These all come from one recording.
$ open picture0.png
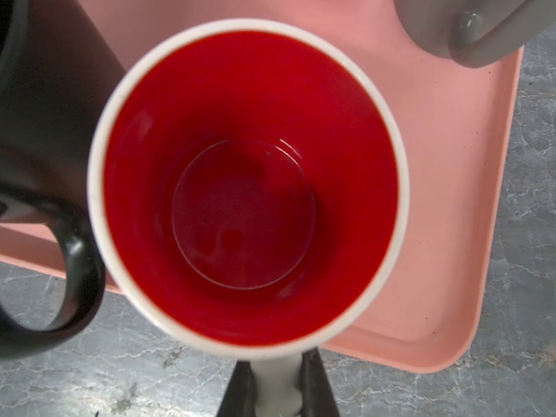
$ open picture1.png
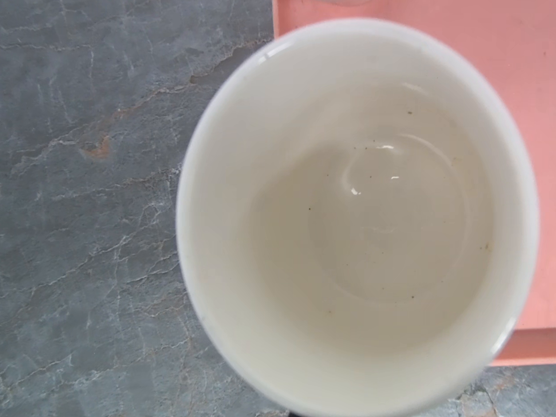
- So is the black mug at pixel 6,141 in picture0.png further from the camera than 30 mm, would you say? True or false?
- True
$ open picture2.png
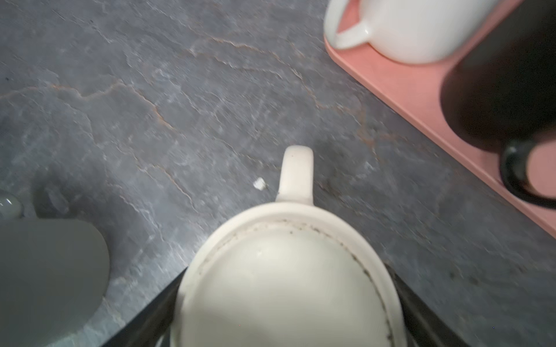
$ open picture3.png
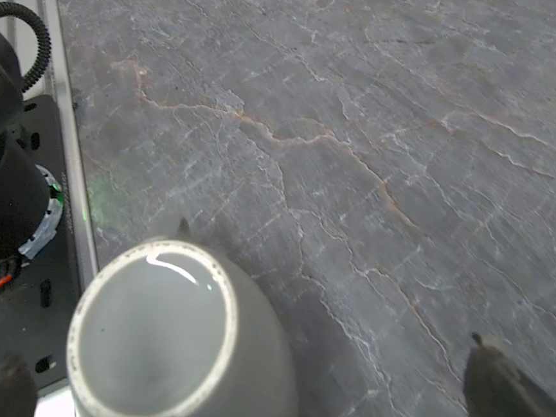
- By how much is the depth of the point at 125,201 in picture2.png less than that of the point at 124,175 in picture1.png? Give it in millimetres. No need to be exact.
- 42 mm
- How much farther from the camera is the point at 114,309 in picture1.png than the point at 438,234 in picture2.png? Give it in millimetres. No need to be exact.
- 56 mm
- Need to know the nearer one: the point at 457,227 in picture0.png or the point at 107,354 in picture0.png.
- The point at 107,354 in picture0.png
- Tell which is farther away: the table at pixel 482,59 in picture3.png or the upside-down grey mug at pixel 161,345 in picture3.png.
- The table
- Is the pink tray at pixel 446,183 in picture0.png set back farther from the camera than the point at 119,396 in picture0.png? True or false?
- True
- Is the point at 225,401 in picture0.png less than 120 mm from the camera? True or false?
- True
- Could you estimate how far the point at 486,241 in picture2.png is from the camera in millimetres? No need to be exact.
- Roughly 138 mm
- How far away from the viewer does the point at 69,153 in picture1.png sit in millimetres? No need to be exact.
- Roughly 217 mm
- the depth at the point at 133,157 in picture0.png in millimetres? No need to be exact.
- Roughly 83 mm
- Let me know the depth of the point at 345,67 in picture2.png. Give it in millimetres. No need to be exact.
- Roughly 167 mm
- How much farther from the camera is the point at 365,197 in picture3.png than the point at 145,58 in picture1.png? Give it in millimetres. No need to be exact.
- 62 mm
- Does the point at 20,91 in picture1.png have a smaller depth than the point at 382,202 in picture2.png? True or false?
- False
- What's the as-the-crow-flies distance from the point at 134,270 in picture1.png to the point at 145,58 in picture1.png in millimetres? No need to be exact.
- Roughly 120 mm
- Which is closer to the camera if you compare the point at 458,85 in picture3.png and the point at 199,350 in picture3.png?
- The point at 199,350 in picture3.png
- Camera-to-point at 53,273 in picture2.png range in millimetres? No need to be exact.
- Roughly 124 mm
